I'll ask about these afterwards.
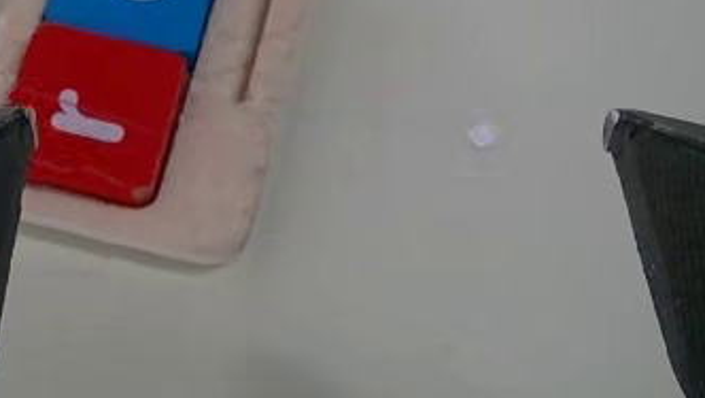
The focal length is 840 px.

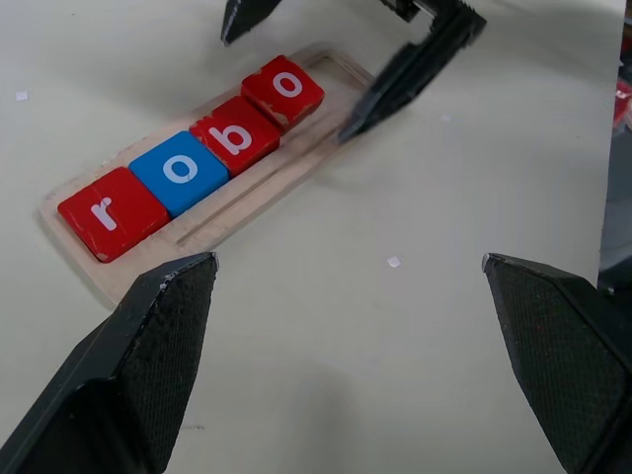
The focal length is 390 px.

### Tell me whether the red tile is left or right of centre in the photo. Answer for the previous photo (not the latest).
left

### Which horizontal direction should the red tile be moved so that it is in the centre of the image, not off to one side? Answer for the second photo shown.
right

